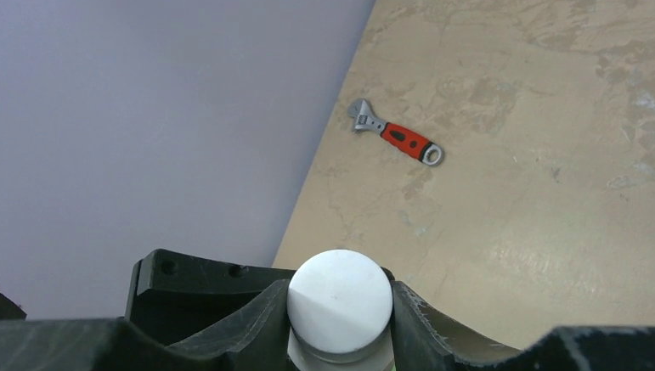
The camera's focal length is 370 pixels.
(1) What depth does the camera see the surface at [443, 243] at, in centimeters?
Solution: 49.2
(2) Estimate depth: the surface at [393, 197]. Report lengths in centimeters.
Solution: 58.4
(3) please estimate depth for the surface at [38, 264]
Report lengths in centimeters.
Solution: 58.3
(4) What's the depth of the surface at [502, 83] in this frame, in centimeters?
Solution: 49.4
